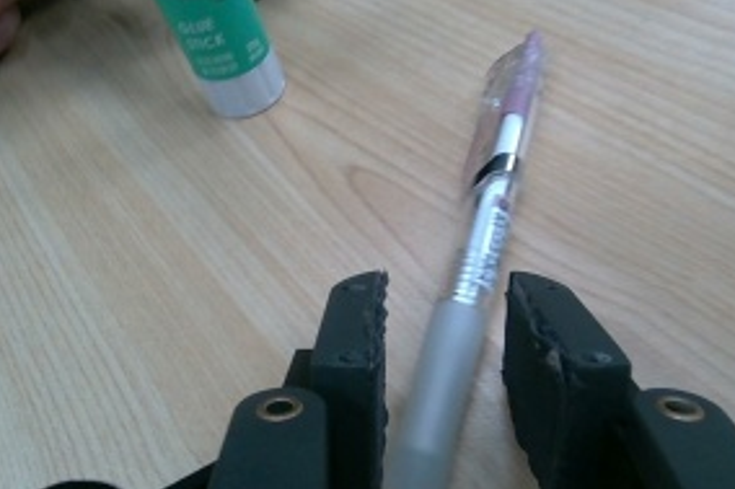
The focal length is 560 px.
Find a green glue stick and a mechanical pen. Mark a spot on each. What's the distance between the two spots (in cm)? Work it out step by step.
Green glue stick: at (205, 1), depth ~ 14.6 cm
Mechanical pen: at (425, 438), depth ~ 10.4 cm
Offset in the image plane ~ 11.6 cm
Depth offset = 14.6 - 10.4 = 4.2 cm
Distance = sqrt(offset in the image plane**2 + depth offset**2) = sqrt(11.6**2 + 4.2**2) = 12.3 cm
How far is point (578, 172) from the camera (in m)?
0.141
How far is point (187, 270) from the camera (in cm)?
14.5
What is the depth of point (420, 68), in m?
0.175
